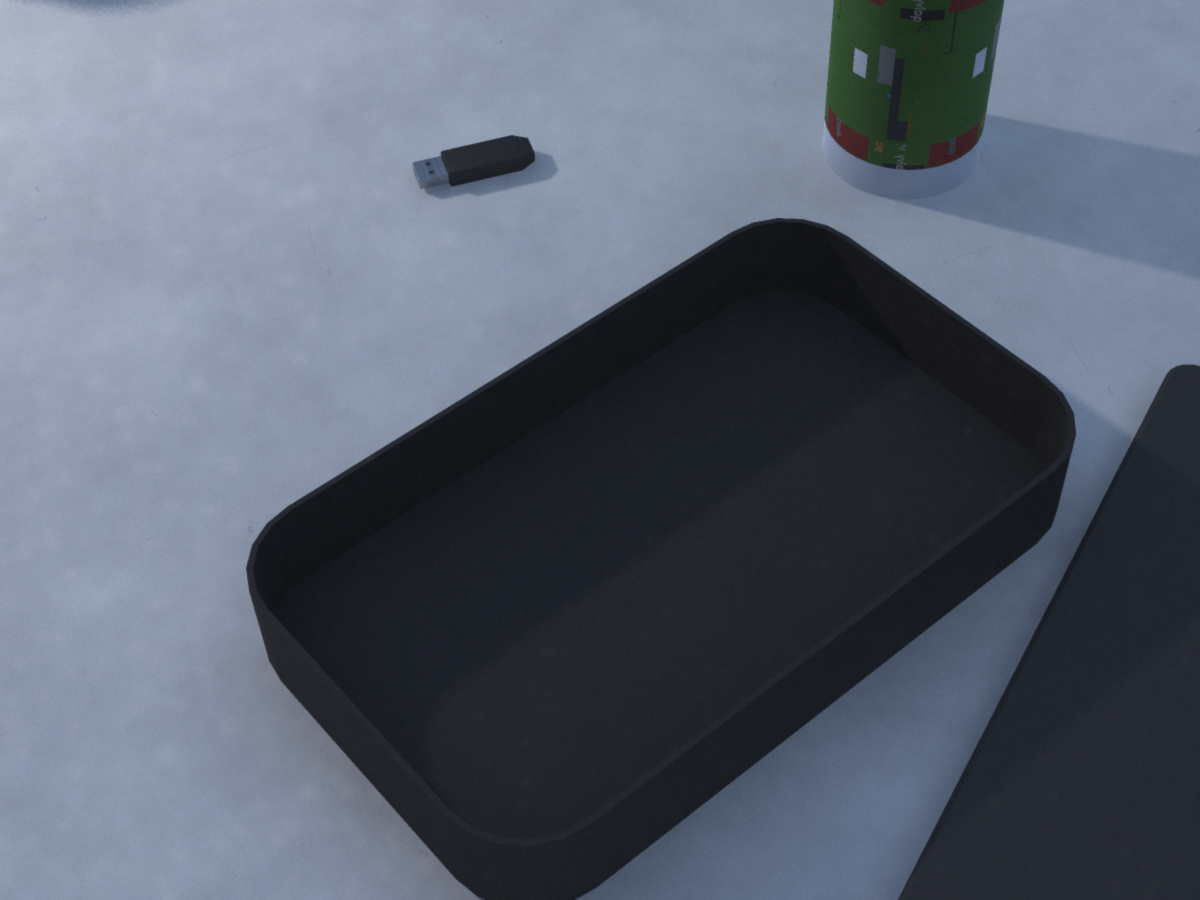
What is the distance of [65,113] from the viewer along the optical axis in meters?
0.77

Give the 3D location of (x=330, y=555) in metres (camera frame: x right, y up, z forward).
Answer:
(-0.088, -0.035, 0.609)

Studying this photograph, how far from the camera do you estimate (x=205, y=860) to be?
0.54m

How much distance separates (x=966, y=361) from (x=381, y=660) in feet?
0.73

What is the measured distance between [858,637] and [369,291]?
0.808ft

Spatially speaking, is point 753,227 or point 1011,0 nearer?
point 753,227

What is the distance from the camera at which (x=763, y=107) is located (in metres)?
0.76

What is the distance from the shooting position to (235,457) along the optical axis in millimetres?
645

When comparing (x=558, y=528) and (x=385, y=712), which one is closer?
(x=385, y=712)

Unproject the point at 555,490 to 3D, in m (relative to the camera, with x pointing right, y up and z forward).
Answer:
(-0.015, -0.014, 0.627)

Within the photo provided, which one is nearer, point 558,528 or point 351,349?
point 558,528

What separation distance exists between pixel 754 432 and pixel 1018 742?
150 millimetres

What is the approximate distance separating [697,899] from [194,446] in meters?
0.24

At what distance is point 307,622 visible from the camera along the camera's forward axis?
594mm

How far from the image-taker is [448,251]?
71.1 centimetres

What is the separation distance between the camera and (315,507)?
1.930ft

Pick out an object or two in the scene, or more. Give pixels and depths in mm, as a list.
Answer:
- plug (475, 162): 733 mm

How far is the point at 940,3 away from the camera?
654mm
